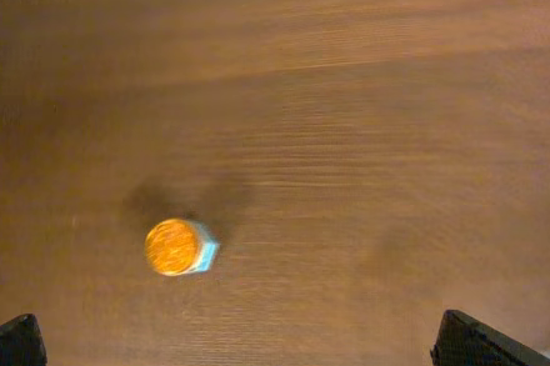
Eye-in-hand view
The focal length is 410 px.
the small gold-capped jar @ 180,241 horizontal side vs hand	left
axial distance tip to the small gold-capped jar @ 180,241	18.5 centimeters
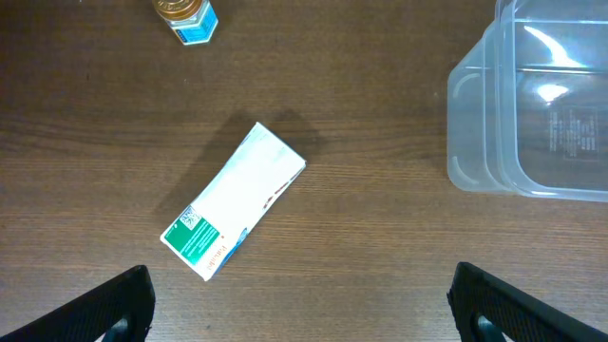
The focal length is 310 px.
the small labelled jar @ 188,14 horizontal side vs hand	left
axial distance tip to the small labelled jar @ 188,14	20.9 centimeters
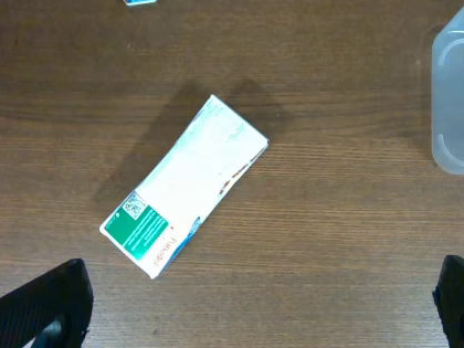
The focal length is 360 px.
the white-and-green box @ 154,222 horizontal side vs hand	left
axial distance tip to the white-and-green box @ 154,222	11.7 centimeters
